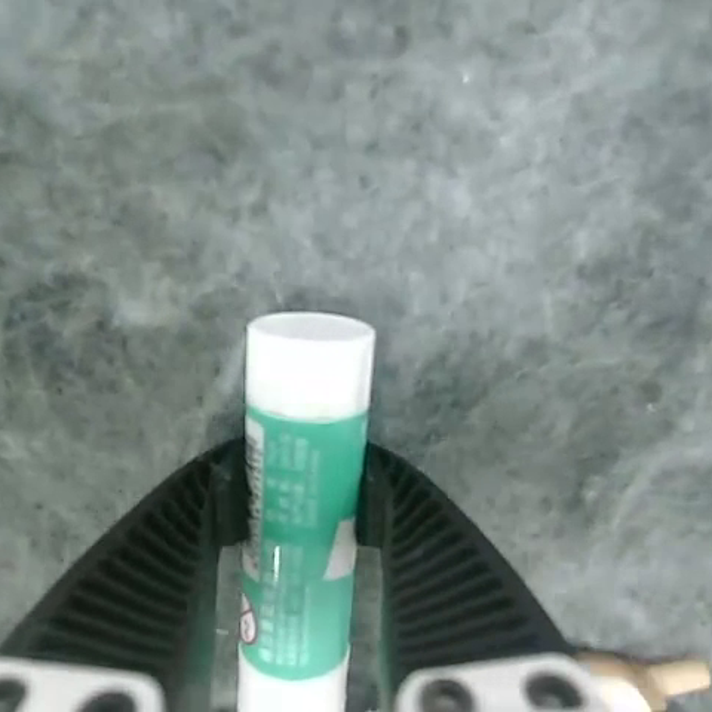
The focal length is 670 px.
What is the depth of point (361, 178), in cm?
10.4
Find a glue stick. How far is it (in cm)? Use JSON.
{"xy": [307, 359], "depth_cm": 10.5}
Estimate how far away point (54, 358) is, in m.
0.114
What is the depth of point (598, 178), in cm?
10.3
